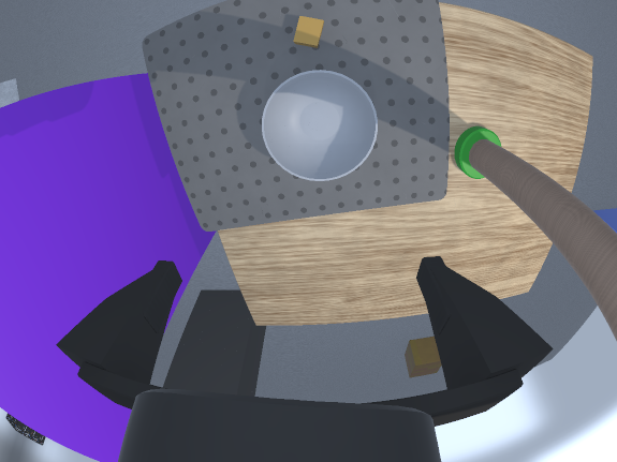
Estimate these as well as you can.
(1) Please compute the straight-line distance between the block at (308, 31) and pixel (309, 106).
Solution: 110 millimetres
(2) Depth to the bowl at (319, 125), please.
Solution: 353 millimetres
(3) Find which of pixel (338, 143) and the block at (308, 31) lies farther from the camera.
Solution: pixel (338, 143)
(4) So how much further back is pixel (221, 341) than pixel (350, 73), then?
Solution: 1140 millimetres
